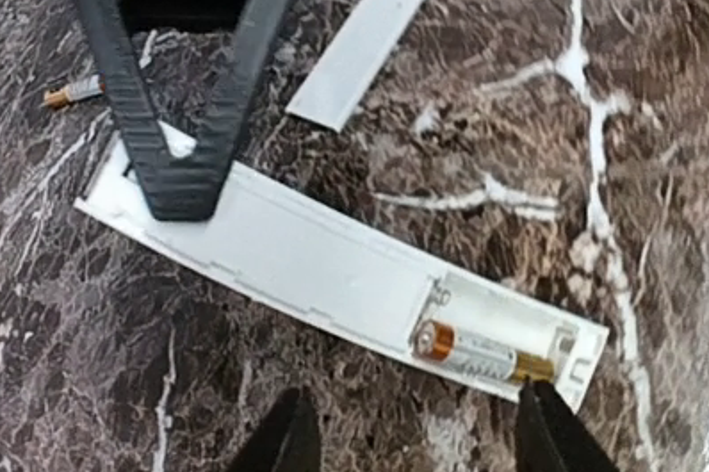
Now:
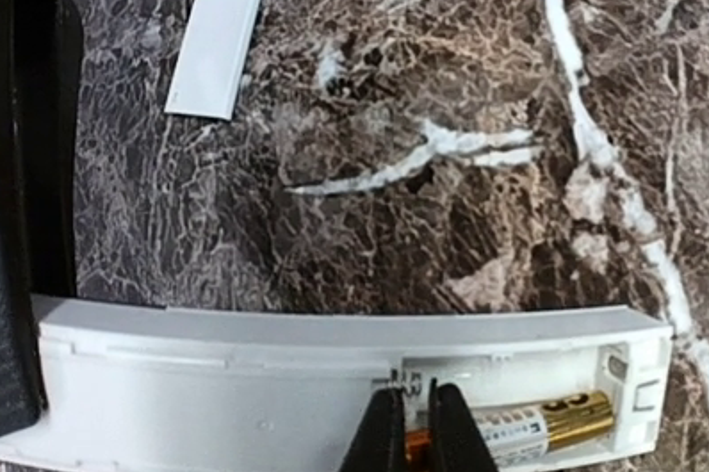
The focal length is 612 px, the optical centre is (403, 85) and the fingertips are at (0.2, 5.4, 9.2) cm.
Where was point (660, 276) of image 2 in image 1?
[621, 317]
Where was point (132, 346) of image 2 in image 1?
[292, 197]
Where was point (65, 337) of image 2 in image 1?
[249, 175]
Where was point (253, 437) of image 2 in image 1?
[339, 286]
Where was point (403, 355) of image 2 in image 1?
[449, 270]
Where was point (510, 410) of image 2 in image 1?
[496, 342]
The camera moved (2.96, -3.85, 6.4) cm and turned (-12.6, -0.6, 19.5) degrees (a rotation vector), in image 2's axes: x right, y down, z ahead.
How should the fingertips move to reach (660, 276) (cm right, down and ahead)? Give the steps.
In image 1: (621, 317)
Lens distortion: noticeable, but triangulation still works here
With the camera's turn undone = (621, 317) rotated by (12.6, 0.6, -19.5) degrees = (659, 94)
Parallax in y = 94 - 276 = -182 px
Pixels from centre = 94 - 85 = 9 px
Depth = (focal length * move down - pixels from centre * move ahead) / parallax = (612 * (-3.85) - 9 * 6.4) / (-182) = (-2356.2 - 57.6) / (-182) = -2413.8 / (-182) = 13.3 cm
Right of the camera ≈ 6.1 cm
Down from the camera ≈ 4.6 cm
Offset = (right, down, depth) - fingertips = (6.1, 4.6, 13.3) - (0.2, 5.4, 9.2) = (5.9, -0.8, 4.1) cm
Between the fingers? no
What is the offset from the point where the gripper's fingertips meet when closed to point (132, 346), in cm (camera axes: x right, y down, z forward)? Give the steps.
In image 1: (292, 197)
Lens distortion: too large to triangulate
Depth by eye ≈ 8.7 cm
Right of the camera ≈ -4.4 cm
Down from the camera ≈ 4.2 cm
Offset = (right, down, depth) - fingertips = (-4.4, 4.2, 8.7) - (0.2, 5.4, 9.2) = (-4.6, -1.2, -0.5) cm
Between the fingers? maybe
